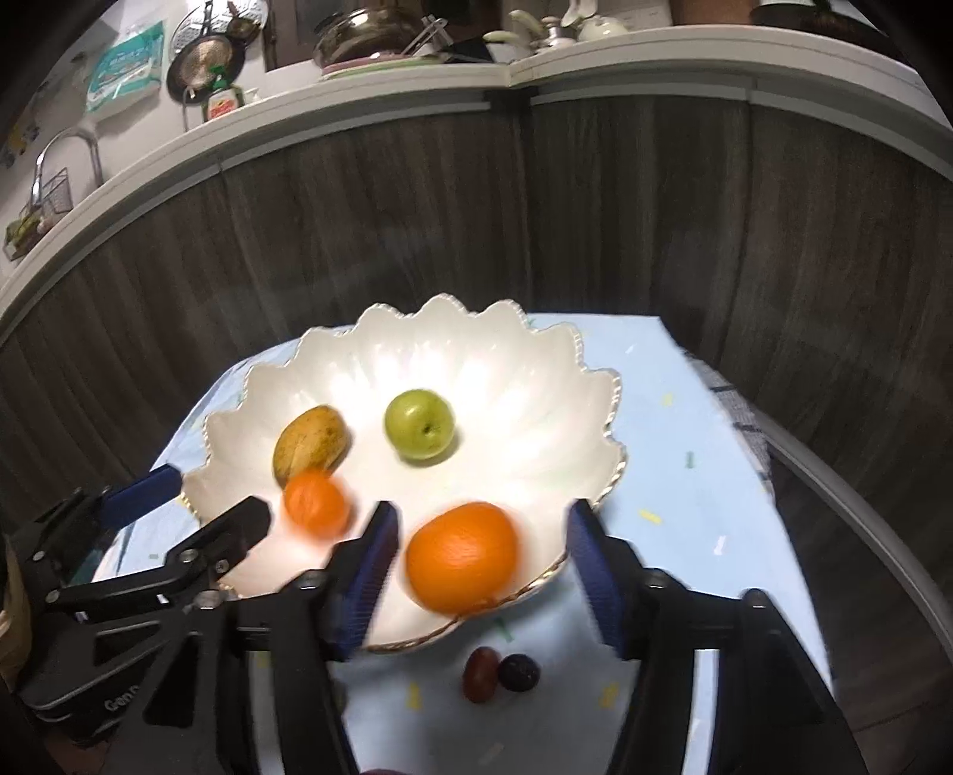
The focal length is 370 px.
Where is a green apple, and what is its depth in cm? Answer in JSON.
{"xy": [418, 418], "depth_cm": 23.2}
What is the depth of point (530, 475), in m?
0.232
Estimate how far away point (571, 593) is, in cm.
17.8
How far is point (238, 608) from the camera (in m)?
0.060
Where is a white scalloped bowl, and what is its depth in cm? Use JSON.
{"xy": [537, 448], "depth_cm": 24.5}
